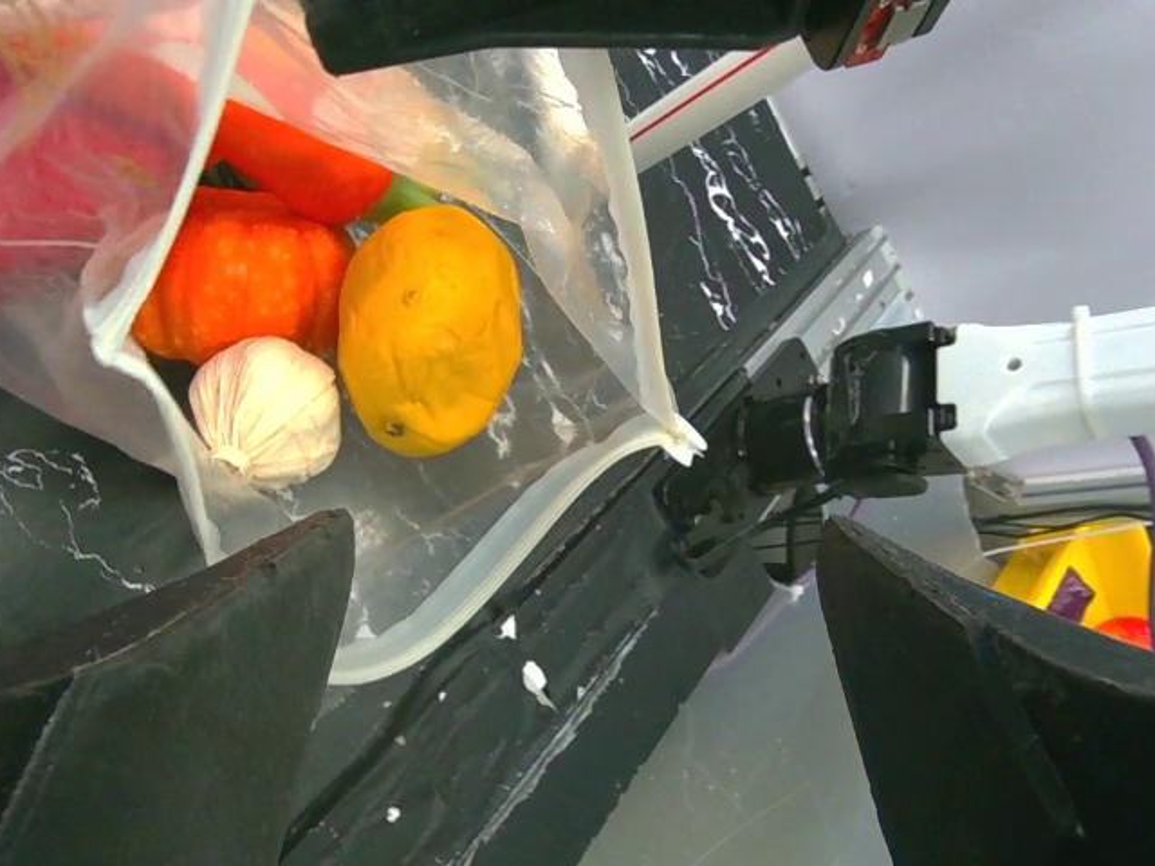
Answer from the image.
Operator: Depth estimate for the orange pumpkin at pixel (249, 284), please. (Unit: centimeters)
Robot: Estimated at 24.3 cm.
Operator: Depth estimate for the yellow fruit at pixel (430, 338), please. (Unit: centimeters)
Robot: Estimated at 23.2 cm.
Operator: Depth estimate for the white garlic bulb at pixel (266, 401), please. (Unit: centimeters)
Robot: Estimated at 22.6 cm.
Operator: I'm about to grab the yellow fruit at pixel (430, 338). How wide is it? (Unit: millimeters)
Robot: It's about 58 mm across.
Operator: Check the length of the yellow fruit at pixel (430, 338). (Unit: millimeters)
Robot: Roughly 81 mm.
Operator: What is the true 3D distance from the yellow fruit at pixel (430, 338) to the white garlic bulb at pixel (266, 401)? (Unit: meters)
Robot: Around 0.051 m, point to point.
